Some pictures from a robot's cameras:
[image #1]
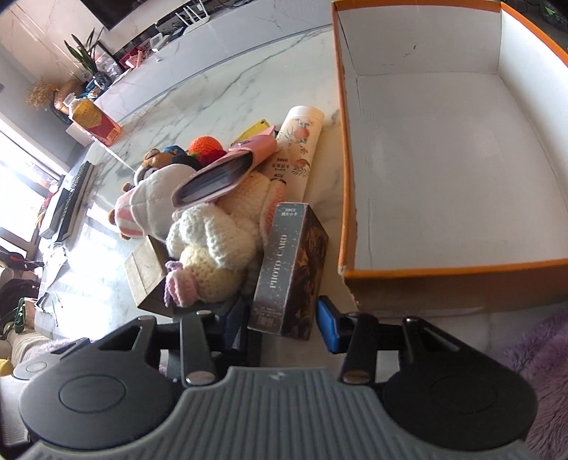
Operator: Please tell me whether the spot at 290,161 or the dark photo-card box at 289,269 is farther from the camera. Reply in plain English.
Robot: Between the spot at 290,161 and the dark photo-card box at 289,269, the object deeper in the scene is the spot at 290,161.
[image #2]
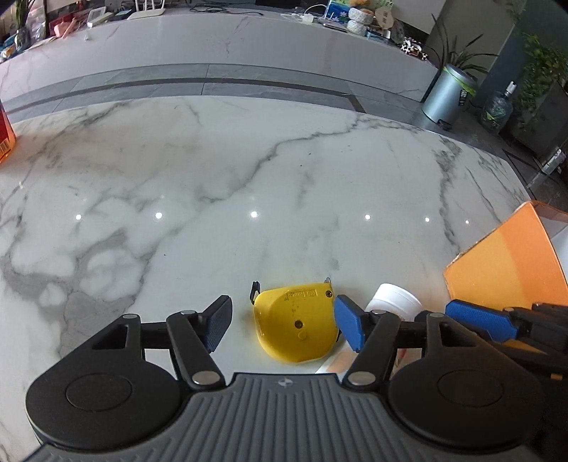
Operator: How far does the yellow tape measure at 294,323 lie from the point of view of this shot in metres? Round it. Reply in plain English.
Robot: Along the camera's viewing axis, the yellow tape measure at 294,323 is 0.14 m out.
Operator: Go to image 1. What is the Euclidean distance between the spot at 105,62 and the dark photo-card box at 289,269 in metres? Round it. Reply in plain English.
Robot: The actual distance between the spot at 105,62 and the dark photo-card box at 289,269 is close to 2.38 m.
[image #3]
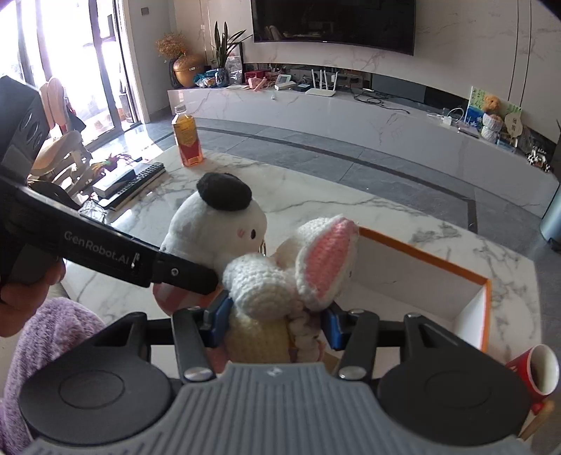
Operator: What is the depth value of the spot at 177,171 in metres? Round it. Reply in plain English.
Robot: The spot at 177,171 is at a depth of 0.72 m.
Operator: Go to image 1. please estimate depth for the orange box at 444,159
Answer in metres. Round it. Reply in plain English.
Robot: The orange box at 444,159 is at a depth of 0.21 m.
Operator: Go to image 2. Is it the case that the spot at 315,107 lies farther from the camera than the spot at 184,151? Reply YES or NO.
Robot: YES
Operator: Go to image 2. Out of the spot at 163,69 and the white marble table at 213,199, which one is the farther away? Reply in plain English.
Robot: Between the spot at 163,69 and the white marble table at 213,199, the more distant from the lens is the spot at 163,69.
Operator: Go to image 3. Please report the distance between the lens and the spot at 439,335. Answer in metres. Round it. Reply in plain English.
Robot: The spot at 439,335 lies at roughly 0.07 m from the camera.
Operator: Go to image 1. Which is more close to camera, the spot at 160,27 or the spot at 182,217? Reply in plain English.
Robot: Between the spot at 182,217 and the spot at 160,27, the nearer to the camera turns out to be the spot at 182,217.
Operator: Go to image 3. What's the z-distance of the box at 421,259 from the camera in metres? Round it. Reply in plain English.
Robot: The distance from the camera to the box at 421,259 is 0.32 m.
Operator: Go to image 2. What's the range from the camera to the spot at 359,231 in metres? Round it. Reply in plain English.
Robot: The picture puts the spot at 359,231 at a depth of 0.22 m.
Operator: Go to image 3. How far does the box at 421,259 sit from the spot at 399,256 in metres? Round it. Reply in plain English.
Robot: Taking depth into account, the spot at 399,256 and the box at 421,259 are 0.03 m apart.
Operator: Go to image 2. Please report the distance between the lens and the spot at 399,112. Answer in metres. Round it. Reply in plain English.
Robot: The depth of the spot at 399,112 is 1.24 m.
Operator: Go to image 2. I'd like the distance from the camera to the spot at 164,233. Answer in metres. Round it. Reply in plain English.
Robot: The spot at 164,233 is at a depth of 0.18 m.
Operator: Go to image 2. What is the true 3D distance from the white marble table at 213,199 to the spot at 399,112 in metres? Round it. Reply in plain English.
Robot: A straight line from the white marble table at 213,199 to the spot at 399,112 would be 1.40 m long.
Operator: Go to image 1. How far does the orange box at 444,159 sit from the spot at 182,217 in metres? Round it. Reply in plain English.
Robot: The distance from the spot at 182,217 to the orange box at 444,159 is 0.23 m.
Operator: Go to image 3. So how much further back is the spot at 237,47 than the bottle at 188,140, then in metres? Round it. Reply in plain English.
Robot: Compared with the bottle at 188,140, the spot at 237,47 is farther from the lens by 1.14 m.
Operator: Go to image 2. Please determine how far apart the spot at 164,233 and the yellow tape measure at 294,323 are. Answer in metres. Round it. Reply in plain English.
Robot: The yellow tape measure at 294,323 lies at a distance from the spot at 164,233 of about 0.12 m.
